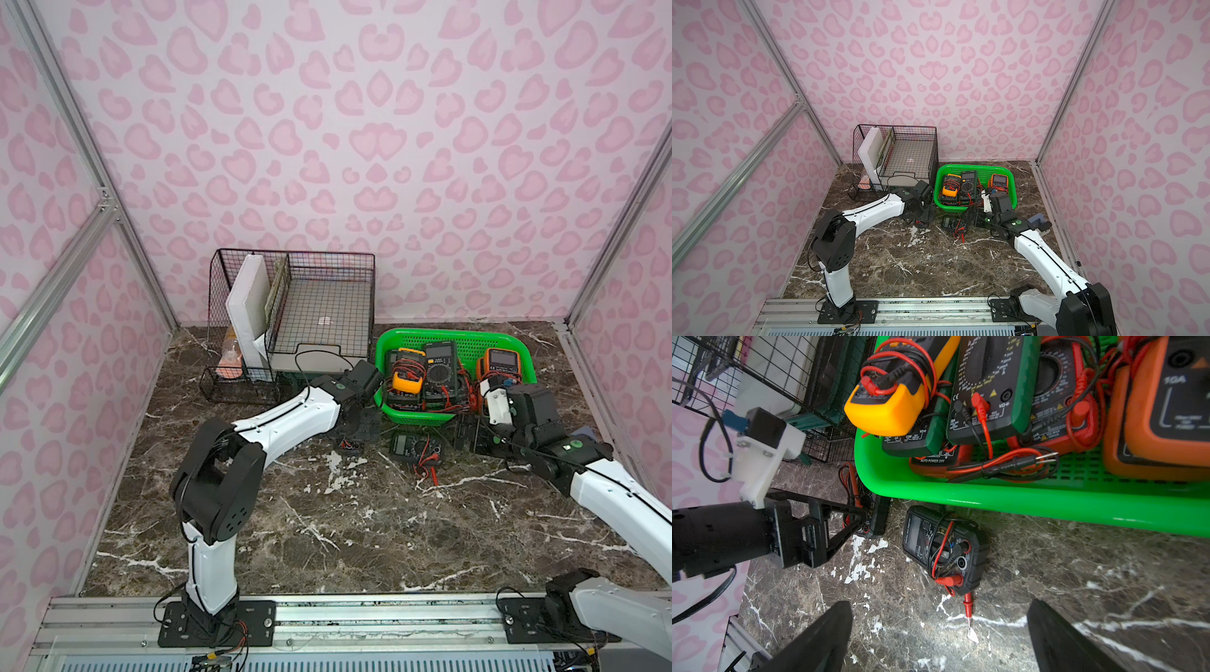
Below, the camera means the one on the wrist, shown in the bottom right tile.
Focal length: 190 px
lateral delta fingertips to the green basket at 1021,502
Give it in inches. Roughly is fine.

2 in right.

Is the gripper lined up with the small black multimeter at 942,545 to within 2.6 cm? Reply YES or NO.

NO.

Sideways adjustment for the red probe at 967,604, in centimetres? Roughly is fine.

3 cm right.

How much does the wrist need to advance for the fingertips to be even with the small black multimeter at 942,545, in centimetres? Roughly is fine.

10 cm.

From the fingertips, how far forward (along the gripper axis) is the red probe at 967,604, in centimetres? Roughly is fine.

9 cm.

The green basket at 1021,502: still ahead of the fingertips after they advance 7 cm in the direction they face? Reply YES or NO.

NO.

